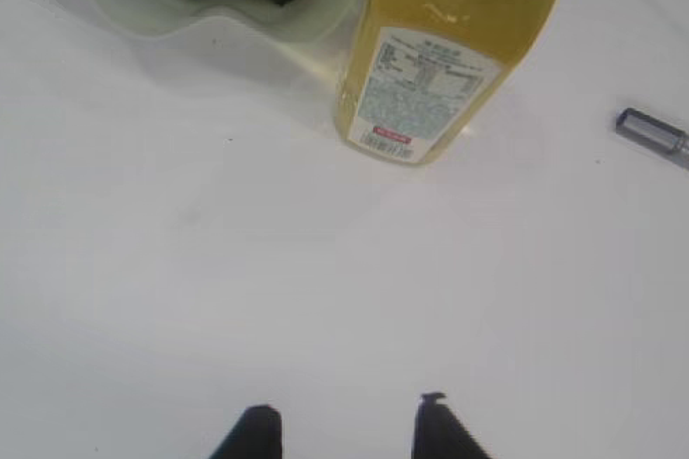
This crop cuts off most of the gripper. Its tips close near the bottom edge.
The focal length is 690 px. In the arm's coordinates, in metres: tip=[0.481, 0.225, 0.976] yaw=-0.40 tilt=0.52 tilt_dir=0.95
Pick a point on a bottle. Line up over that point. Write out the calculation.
Bottle: at (445, 28)
Going straight down, the gripper lands at: (286, 403)
Gap right in the image ~ 0.041 m
Gap up in the image ~ 0.124 m
Image right, in the arm's axes = (cos(yaw), sin(yaw)) = (cos(-0.40), sin(-0.40)) = (0.921, -0.389)
Image up, in the arm's axes = (-sin(yaw), cos(yaw)) = (0.389, 0.921)
Move = gap right * image right + gap up * image up = 0.041 * (0.921, -0.389) + 0.124 * (0.389, 0.921) = (0.086, 0.098) m
New position = tip + move = (0.481, 0.225) + (0.086, 0.098) = (0.567, 0.323) m
Length of the move = sqrt(0.086**2 + 0.098**2) = 0.130 m
Lined up already (within 0.02 m)? 0.130 >= 0.02, so no
